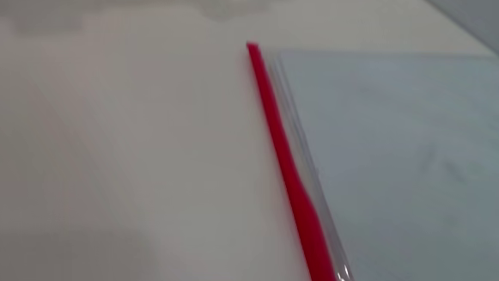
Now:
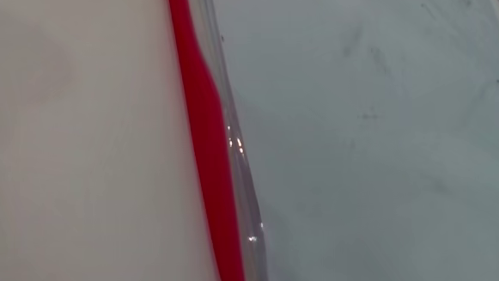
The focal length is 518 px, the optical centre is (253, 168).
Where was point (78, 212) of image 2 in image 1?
out of view
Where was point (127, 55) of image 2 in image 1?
[263, 204]
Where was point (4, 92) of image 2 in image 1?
[189, 244]
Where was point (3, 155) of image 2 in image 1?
out of view
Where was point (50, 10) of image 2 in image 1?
[208, 184]
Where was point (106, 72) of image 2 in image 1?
[251, 219]
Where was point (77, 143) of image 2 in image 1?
[241, 272]
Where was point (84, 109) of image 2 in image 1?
[241, 247]
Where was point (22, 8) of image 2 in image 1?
[191, 186]
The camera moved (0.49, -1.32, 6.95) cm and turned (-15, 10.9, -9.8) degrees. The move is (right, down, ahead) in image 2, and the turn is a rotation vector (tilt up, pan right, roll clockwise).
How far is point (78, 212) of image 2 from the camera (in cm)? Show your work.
Same point in image 1: out of view, so can't triangulate
Estimated depth ≈ 18.0 cm
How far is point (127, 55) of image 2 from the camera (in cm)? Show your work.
Same point in image 1: (263, 204)
Lens distortion: small
With the camera's turn undone = (263, 204) rotated by (15, -10.9, 9.8) degrees = (168, 59)
Disparity in x = 168 − 127 = 41 px
Pixels from centre = 168 − 253 = -85 px
Depth = (focal length × move right − pixels from centre × move ahead) / disparity = (518 × 0.49 − (-85) × 6.95) / 41 = (253.82 − (-590.75)) / 41 = 844.57 / 41 = 20.6 cm
